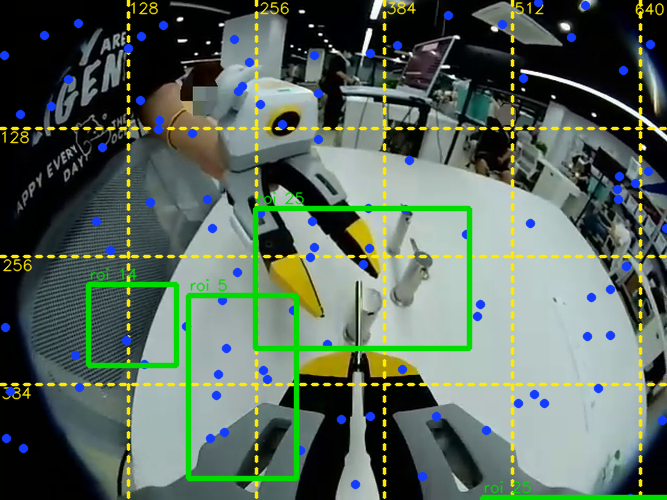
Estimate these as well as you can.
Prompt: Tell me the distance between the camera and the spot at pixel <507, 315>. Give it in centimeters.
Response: 22.9

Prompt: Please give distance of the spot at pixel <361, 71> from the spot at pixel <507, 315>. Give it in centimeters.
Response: 502.9

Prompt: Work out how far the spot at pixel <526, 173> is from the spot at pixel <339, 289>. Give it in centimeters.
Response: 392.2

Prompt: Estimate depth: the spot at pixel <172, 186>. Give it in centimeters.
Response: 24.9

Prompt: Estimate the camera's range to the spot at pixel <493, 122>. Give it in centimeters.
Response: 137.3

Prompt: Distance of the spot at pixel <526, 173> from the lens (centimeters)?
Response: 250.1

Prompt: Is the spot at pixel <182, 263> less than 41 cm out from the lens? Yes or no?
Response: yes

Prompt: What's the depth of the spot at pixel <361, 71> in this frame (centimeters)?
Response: 341.5

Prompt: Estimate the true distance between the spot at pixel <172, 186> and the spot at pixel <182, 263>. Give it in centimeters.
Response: 13.2

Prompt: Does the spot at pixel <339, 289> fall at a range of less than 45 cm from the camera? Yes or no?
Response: yes

